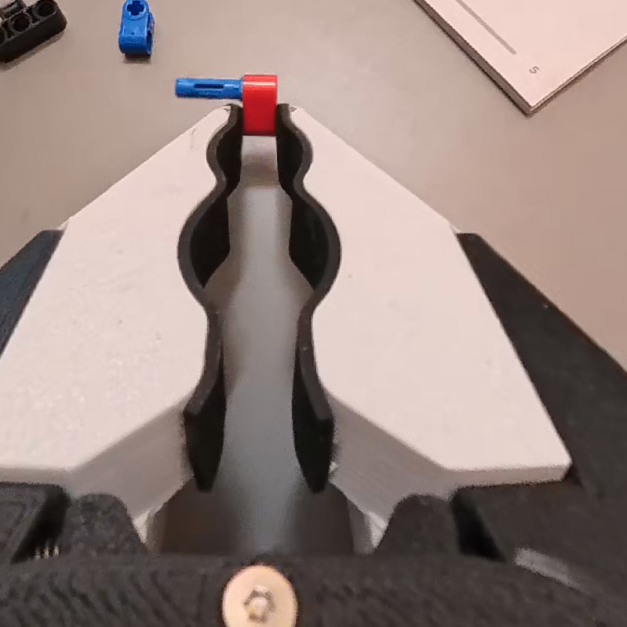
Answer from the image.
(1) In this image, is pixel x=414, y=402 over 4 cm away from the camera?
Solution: Yes.
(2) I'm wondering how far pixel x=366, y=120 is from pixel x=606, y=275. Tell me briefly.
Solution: They're about 7.0 cm apart.
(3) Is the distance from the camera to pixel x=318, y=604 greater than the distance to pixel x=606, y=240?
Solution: No.
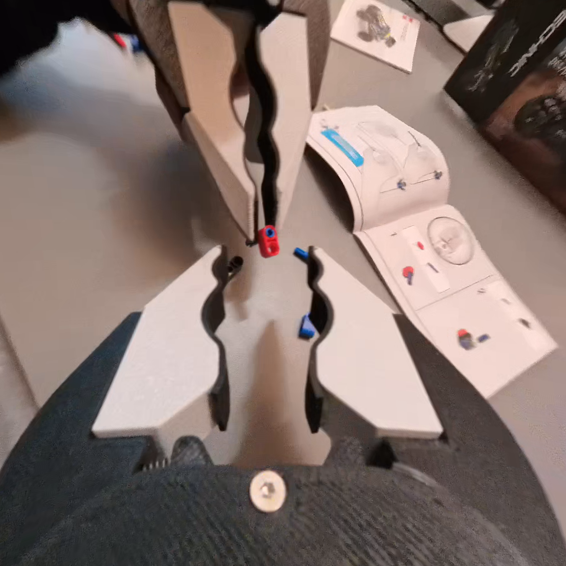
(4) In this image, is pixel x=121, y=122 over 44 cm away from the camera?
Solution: No.
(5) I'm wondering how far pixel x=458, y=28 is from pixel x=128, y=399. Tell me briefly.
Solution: They're about 62.0 cm apart.
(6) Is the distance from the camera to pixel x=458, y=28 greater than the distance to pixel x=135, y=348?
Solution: Yes.
